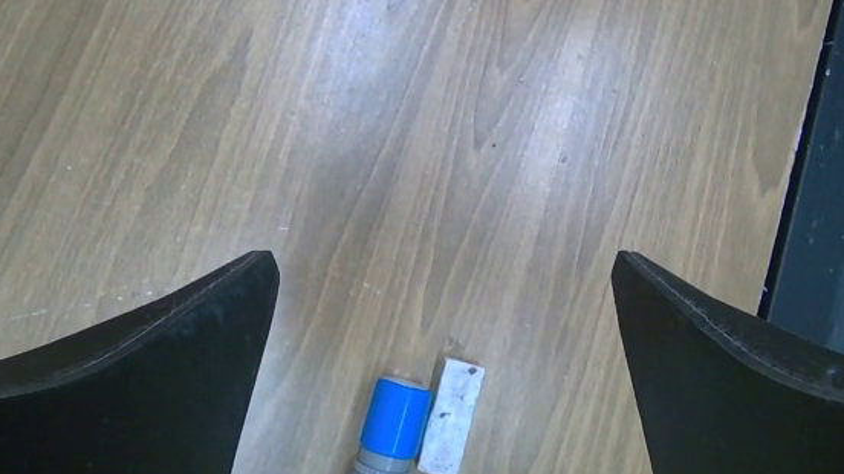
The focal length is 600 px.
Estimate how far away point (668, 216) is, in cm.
33.7
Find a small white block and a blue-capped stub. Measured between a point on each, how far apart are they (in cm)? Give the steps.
Small white block: pixel (459, 386), depth ≈ 29.1 cm
Blue-capped stub: pixel (395, 421), depth ≈ 26.9 cm
Offset in the image plane ≈ 3.0 cm
Depth offset = 29.1 − 26.9 = 2.2 cm
Total distance = √(offset in the image plane² + depth offset²) = √(3.0² + 2.2²) = 3.7 cm
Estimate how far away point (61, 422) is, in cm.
7.2
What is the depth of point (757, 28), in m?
0.36
